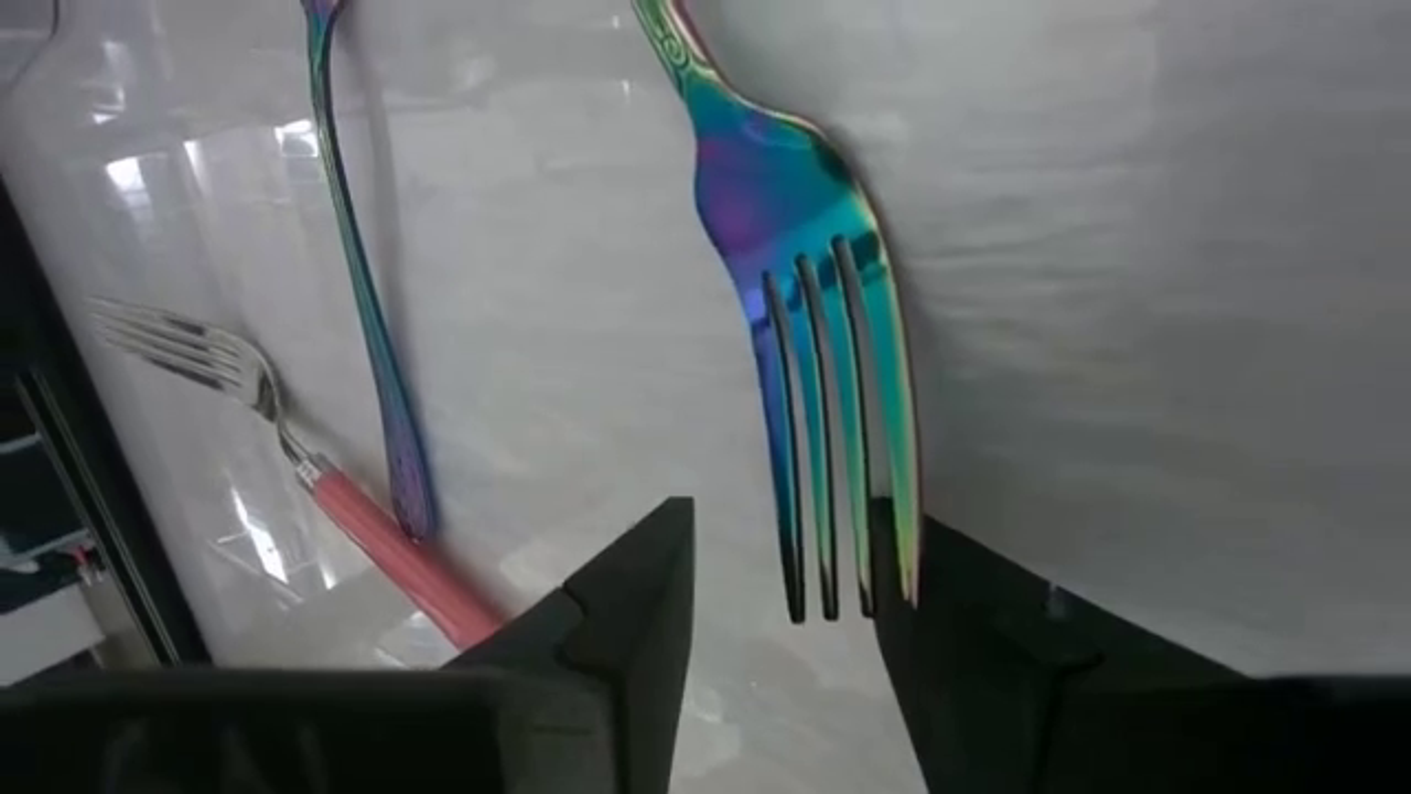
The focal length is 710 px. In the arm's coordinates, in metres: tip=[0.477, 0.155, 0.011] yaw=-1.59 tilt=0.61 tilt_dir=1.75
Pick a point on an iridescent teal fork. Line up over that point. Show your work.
Iridescent teal fork: pixel (770, 219)
Spot straight below the gripper: (776, 521)
Gap right in the picture ≈ -0.004 m
Gap up in the picture ≈ 0.045 m
Picture right, in the arm's axes = (cos(yaw), sin(yaw)) = (cos(-1.59), sin(-1.59)) = (-0.019, -1.000)
Picture up, in the arm's axes = (-sin(yaw), cos(yaw)) = (1.000, -0.019)
Move = gap right * picture right + gap up * picture up = -0.004 * (-0.019, -1.000) + 0.045 * (1.000, -0.019) = (0.045, 0.003) m
New position = tip + move = (0.477, 0.155) + (0.045, 0.003) = (0.522, 0.158) m
Length of the move = sqrt(0.045^2 + 0.003^2) = 0.045 m
Lined up already (within 0.02 m)? 0.045 >= 0.02, so no
